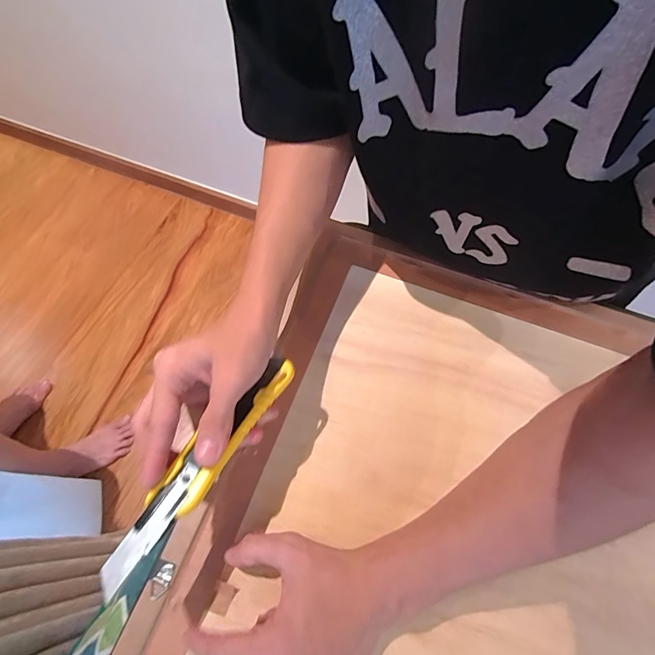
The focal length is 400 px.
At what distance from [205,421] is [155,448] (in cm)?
3.5

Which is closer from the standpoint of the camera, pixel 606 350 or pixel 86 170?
pixel 606 350

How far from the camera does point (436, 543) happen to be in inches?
9.76

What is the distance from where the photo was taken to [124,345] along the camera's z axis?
1220 millimetres

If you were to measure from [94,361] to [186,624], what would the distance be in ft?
3.57

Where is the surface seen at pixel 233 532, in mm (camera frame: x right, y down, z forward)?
(-74, 162, 314)

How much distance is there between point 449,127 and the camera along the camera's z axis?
0.785ft

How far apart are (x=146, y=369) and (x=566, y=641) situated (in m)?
1.14

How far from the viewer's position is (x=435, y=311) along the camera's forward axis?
0.42 metres

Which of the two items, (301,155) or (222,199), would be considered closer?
(301,155)

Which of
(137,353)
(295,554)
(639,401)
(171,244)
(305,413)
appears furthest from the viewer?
(171,244)

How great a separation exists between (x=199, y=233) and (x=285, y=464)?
1.24 metres

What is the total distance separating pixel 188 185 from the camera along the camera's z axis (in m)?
1.64

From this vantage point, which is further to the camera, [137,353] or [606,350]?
[137,353]

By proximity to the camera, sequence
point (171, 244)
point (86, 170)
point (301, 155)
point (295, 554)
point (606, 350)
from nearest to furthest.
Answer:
point (295, 554)
point (301, 155)
point (606, 350)
point (171, 244)
point (86, 170)

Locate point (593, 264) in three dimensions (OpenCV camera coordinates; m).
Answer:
(0.199, -0.047, 0.299)

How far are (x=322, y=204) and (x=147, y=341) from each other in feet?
3.49

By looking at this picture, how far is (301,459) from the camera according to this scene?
342 millimetres

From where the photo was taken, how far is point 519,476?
23.4cm

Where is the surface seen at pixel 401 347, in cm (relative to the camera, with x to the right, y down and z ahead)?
(7.3, 2.0, 39.4)

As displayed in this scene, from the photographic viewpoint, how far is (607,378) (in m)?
0.23

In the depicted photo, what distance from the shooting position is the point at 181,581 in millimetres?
298

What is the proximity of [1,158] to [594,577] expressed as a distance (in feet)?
6.96
